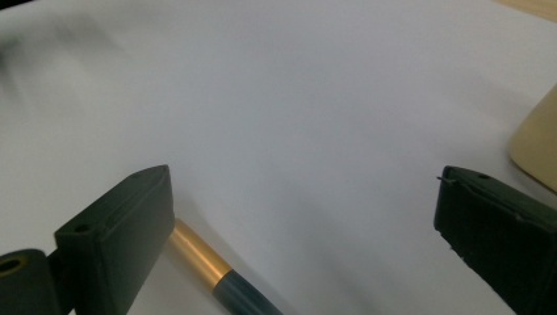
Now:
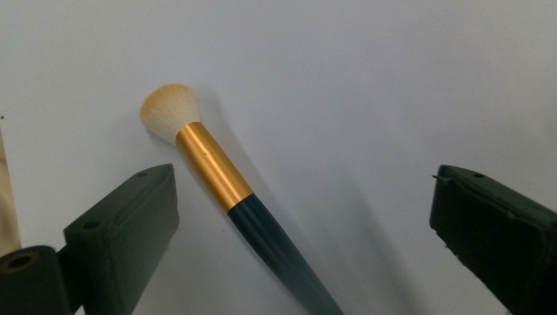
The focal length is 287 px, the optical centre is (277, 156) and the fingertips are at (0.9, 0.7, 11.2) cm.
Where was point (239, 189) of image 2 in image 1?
[219, 267]
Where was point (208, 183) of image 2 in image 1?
[190, 268]
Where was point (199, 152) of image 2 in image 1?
[180, 242]
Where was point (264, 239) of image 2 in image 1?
[250, 310]
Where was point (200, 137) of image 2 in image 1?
[179, 229]
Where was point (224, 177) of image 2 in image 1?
[205, 259]
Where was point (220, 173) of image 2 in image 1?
[200, 257]
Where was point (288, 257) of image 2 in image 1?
out of view
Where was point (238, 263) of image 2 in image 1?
out of view
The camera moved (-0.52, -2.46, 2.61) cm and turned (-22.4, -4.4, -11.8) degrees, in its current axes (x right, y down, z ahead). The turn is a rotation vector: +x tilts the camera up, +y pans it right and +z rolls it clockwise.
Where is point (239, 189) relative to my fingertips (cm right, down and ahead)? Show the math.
Match in image 1: (219, 267)
Lens distortion: small
With the camera's turn undone = (219, 267) rotated by (22.4, 4.4, 11.8) degrees = (236, 139)
Parallax in y = 139 − 189 = -50 px
Pixels from centre = 139 − 156 = -17 px
Depth = (focal length × move down − pixels from centre × move ahead) ÷ parallax = (287 × (-2.46) − (-17) × 2.61) ÷ (-50) = (-706.02 − (-44.37)) ÷ (-50) = -661.65 ÷ (-50) = 13.2 cm
Right of the camera = (x − centre x) × depth ÷ focal length = (239 − 277) × 13.2 ÷ 287 = -1.7 cm
Down from the camera = (y − centre y) × depth ÷ focal length = (189 − 156) × 13.2 ÷ 287 = 1.5 cm
From the fingertips = (right, down, depth) − fingertips = (-1.7, 1.5, 13.2) − (0.9, 0.7, 11.2) = (-2.6, 0.8, 2.0) cm
If I closed now, would that point be between the fingertips? no
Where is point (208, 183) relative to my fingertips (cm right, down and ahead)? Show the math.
Match in image 1: (190, 268)
Lens distortion: small
With the camera's turn undone = (190, 268) rotated by (22.4, 4.4, 11.8) degrees = (210, 134)
Parallax in y = 134 − 183 = -49 px
Pixels from centre = 134 − 156 = -22 px
Depth = (focal length × move down − pixels from centre × move ahead) ÷ parallax = (287 × (-2.46) − (-22) × 2.61) ÷ (-49) = (-706.02 − (-57.42)) ÷ (-49) = -648.6 ÷ (-49) = 13.2 cm
Right of the camera = (x − centre x) × depth ÷ focal length = (208 − 277) × 13.2 ÷ 287 = -3.2 cm
Down from the camera = (y − centre y) × depth ÷ focal length = (183 − 156) × 13.2 ÷ 287 = 1.2 cm
From the fingertips = (right, down, depth) − fingertips = (-3.2, 1.2, 13.2) − (0.9, 0.7, 11.2) = (-4.1, 0.5, 2.0) cm
If I closed now, would that point be between the fingertips? no
